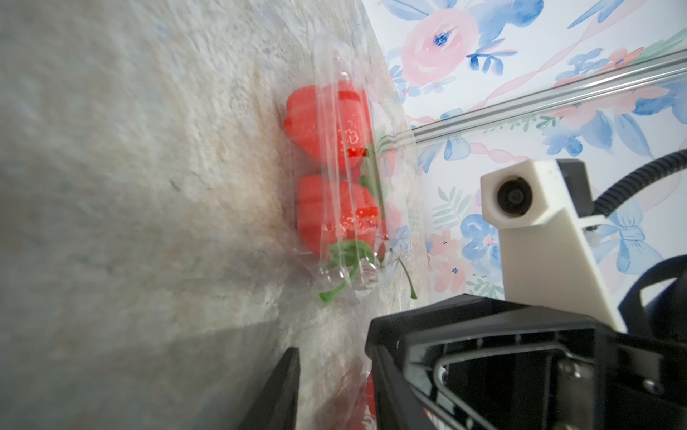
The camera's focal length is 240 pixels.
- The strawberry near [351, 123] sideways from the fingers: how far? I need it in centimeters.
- right 0.6 cm
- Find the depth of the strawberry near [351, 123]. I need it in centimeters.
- 10.5 cm
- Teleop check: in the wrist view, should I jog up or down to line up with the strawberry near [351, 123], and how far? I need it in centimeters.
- up 7.6 cm
